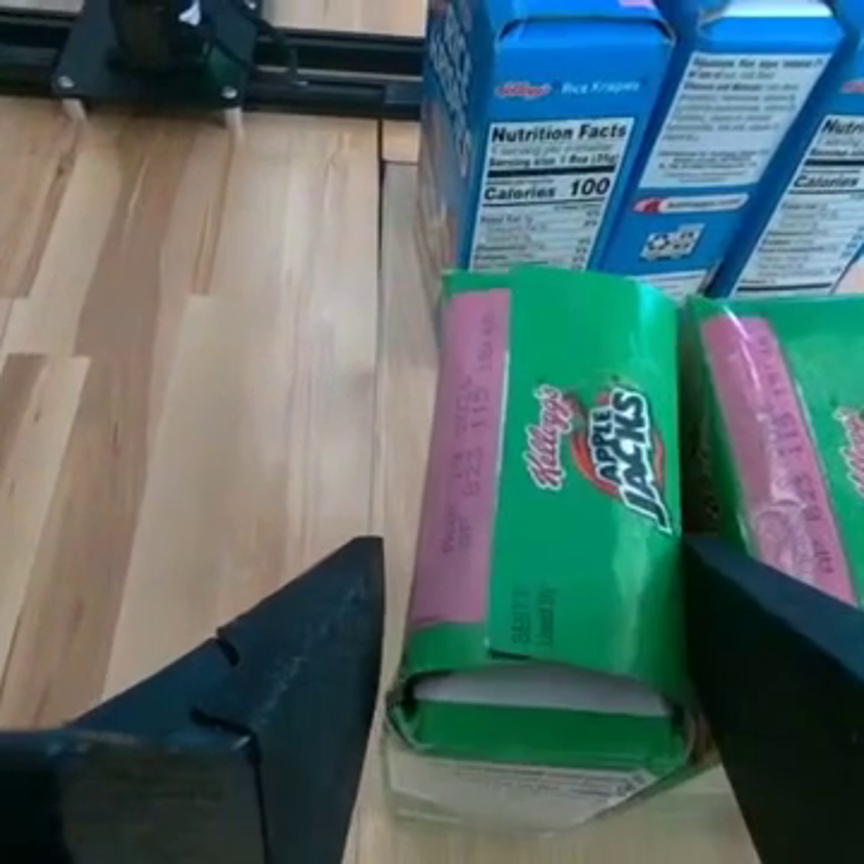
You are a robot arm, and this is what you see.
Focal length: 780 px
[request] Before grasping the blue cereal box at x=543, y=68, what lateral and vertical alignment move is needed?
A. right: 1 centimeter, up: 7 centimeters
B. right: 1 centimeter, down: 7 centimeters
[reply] A
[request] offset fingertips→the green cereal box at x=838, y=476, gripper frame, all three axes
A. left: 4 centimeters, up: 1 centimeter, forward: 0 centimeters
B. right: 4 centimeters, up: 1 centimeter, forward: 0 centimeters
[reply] B
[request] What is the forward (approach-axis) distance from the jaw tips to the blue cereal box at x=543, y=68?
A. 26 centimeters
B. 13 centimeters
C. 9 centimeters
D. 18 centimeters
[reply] C
